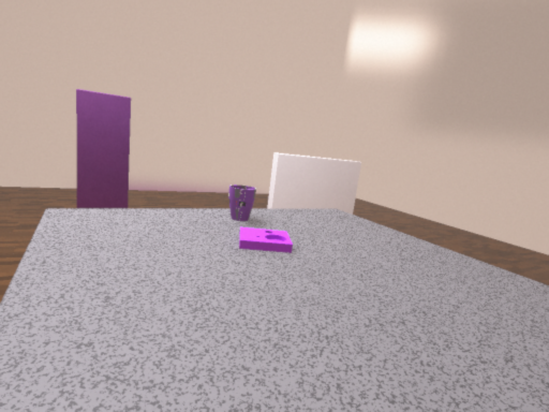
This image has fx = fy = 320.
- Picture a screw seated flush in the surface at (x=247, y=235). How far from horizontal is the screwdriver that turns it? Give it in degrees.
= 89
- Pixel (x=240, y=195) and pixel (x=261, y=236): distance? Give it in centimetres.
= 17.0
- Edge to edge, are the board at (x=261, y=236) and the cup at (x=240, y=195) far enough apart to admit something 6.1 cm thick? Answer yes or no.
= yes
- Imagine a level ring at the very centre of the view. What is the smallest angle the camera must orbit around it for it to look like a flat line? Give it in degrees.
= 11
